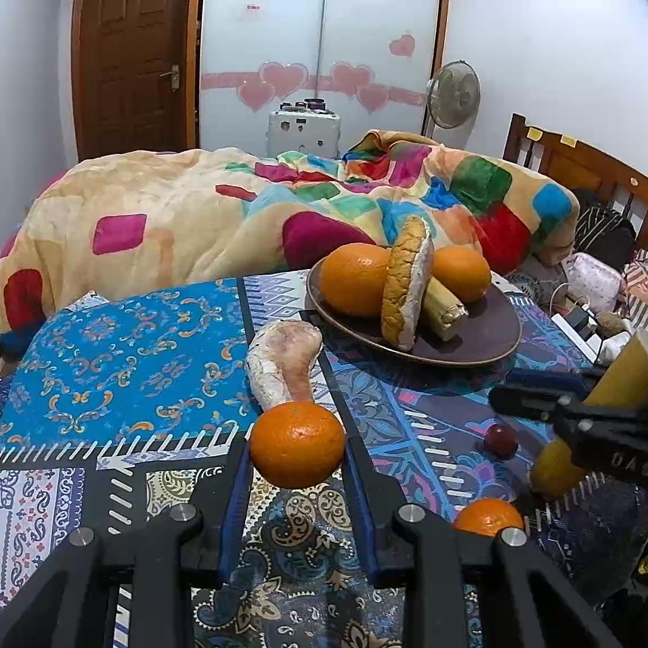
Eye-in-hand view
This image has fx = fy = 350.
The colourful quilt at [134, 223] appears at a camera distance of 48.0 cm.
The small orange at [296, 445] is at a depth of 10.6 cm.
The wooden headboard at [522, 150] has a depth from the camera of 118.0 cm.
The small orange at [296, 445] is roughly 3.1 cm across.
